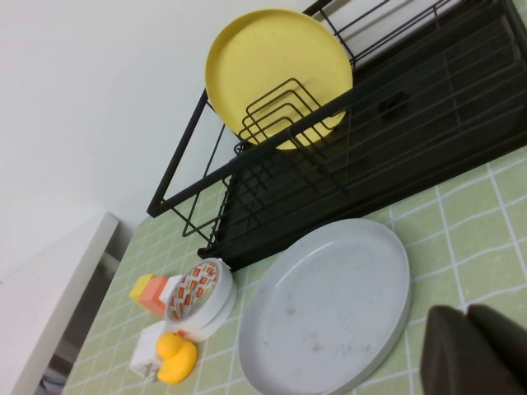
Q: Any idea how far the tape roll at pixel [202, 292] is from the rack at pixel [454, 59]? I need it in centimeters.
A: 39.6 centimeters
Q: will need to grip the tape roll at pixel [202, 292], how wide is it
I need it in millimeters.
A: 94 millimeters
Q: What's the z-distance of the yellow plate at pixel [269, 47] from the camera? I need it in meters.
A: 0.623 meters
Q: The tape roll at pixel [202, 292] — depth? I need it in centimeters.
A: 60.5 centimeters
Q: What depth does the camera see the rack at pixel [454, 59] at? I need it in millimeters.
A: 564 millimeters
